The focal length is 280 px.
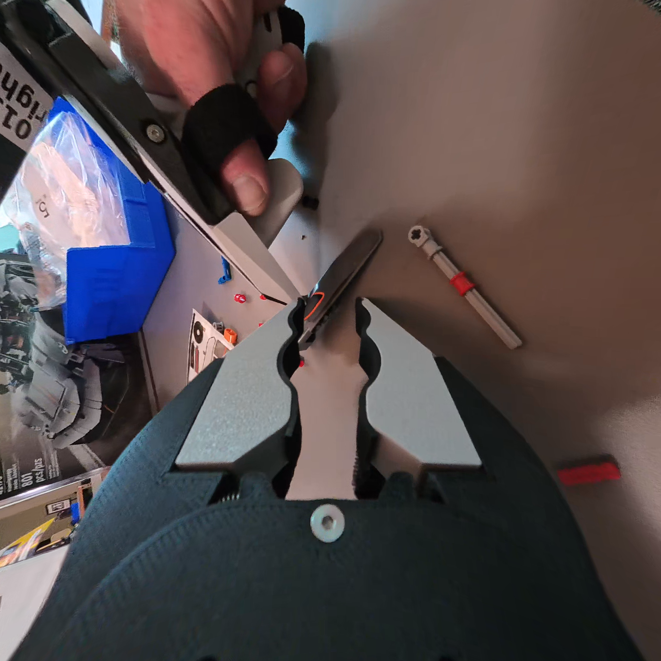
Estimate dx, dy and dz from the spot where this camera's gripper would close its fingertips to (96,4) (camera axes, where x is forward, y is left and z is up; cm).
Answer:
(79.4, 79.8, 109.5)

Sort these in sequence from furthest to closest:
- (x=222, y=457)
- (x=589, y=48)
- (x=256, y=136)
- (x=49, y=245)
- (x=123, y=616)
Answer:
(x=49, y=245)
(x=256, y=136)
(x=589, y=48)
(x=222, y=457)
(x=123, y=616)

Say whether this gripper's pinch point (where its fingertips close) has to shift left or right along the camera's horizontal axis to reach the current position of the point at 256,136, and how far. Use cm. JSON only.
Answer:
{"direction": "left", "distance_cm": 3.3}

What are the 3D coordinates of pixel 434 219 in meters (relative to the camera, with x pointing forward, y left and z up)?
(0.123, -0.046, 0.049)

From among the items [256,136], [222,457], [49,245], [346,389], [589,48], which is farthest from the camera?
[49,245]

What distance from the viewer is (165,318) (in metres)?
0.407

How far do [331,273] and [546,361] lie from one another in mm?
107

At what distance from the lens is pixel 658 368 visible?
8.0 cm

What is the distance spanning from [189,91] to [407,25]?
0.101 m

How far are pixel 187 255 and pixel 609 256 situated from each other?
0.358 meters

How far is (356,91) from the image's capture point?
146mm

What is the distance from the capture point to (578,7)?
0.284ft

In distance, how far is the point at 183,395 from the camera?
80mm

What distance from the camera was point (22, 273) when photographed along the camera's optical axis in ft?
1.520

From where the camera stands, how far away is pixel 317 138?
0.552 feet

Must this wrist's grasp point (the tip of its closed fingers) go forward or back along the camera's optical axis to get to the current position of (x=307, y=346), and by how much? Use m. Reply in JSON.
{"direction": "forward", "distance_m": 0.030}

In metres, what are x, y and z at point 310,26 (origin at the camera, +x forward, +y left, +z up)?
(0.166, 0.012, 0.182)

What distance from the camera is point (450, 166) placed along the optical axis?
4.59 inches

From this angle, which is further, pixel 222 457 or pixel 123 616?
pixel 222 457

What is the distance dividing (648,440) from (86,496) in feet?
15.058

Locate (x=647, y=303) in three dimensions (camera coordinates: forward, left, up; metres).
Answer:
(0.081, -0.093, 0.008)

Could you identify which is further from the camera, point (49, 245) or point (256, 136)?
point (49, 245)

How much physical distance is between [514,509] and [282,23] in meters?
0.225

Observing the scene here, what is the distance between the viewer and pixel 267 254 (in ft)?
0.470

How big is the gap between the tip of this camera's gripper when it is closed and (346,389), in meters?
0.054

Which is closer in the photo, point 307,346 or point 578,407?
point 578,407

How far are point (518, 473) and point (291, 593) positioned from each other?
0.051m
